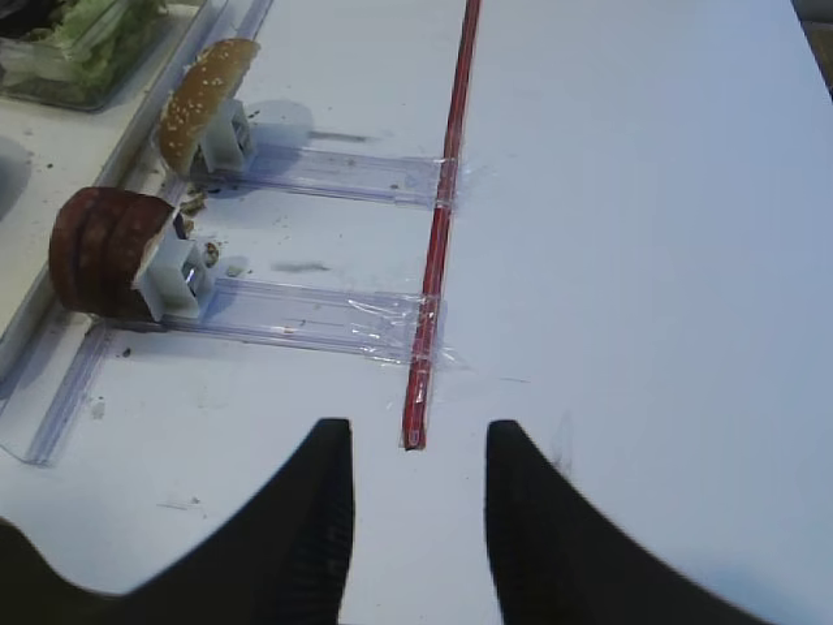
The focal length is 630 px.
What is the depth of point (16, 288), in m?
0.341
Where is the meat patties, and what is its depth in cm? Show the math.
Position in the image: (98, 248)
Edge pixels: (91, 313), (120, 189)
Apparent size = √((120 − 91)² + (313 − 189)²) = 127 px
True size ≈ 6.1 cm
Distance from the camera = focal length × true size / apparent size = 630 × 6.1 / 127 = 30.3 cm
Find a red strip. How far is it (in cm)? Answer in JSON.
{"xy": [435, 248], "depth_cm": 36.8}
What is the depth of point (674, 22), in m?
0.507
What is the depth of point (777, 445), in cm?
30.3
